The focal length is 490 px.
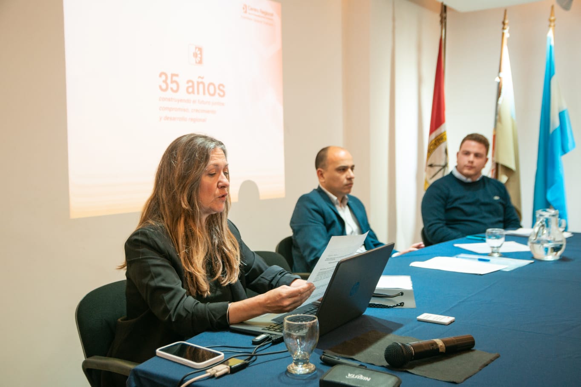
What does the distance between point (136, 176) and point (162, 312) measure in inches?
58.4

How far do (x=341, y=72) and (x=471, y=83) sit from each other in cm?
190

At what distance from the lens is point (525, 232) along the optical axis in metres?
3.27

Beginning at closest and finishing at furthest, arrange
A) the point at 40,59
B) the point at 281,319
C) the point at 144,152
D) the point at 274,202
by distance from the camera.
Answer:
the point at 281,319 → the point at 40,59 → the point at 144,152 → the point at 274,202

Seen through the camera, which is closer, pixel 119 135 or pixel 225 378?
pixel 225 378

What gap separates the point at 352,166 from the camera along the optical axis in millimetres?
3131

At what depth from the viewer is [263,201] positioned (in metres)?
3.68

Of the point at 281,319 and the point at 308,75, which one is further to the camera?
the point at 308,75

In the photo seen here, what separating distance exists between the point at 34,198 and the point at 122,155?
522mm

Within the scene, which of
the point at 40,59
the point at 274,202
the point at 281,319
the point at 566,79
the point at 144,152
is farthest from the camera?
the point at 566,79

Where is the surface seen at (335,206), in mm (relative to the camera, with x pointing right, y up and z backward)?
(292, -82, -3139)

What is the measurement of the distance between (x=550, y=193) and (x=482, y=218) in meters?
1.45

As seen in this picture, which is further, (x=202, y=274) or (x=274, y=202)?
(x=274, y=202)

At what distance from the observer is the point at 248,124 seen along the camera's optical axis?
3488 mm

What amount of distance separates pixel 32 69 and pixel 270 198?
73.7 inches

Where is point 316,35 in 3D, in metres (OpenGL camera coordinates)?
(0.22, 1.36, -4.17)

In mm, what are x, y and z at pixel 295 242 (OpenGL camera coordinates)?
(30, -297, -2982)

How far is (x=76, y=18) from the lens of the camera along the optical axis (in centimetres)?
250

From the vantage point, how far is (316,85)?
4.18 metres

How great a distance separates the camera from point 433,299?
174 centimetres

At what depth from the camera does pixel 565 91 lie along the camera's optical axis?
4.93 metres

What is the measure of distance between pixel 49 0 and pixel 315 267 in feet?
6.56

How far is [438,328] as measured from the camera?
1.42m
